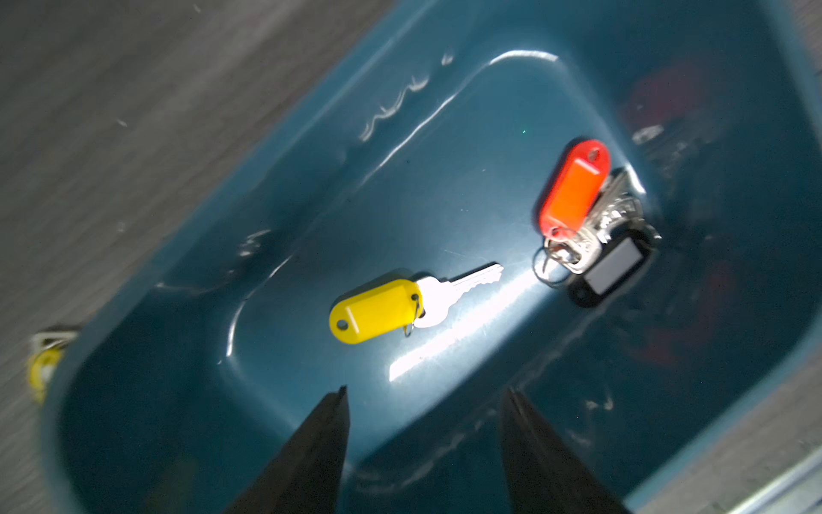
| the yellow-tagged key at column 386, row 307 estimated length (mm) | 47 |
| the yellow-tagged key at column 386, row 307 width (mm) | 21 |
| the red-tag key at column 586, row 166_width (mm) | 22 |
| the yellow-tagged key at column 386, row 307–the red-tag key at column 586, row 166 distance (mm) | 114 |
